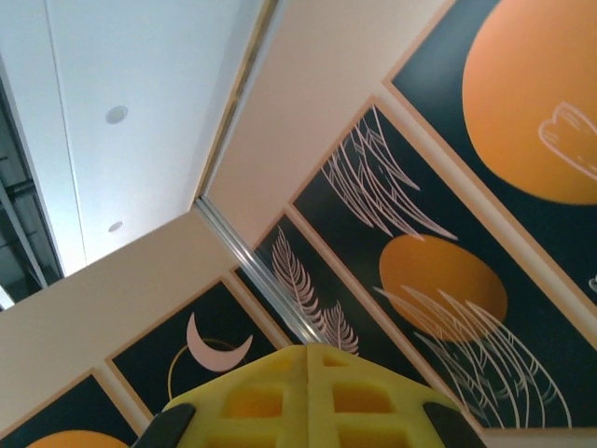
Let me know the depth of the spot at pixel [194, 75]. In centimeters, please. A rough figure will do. 242 centimeters
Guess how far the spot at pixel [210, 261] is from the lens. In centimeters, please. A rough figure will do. 98 centimeters
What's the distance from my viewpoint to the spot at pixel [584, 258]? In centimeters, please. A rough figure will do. 47 centimeters
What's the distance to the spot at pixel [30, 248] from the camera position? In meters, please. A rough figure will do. 2.96 meters
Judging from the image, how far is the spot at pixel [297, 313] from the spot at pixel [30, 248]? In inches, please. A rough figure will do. 115 inches
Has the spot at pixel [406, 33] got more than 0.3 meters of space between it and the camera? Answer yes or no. Yes
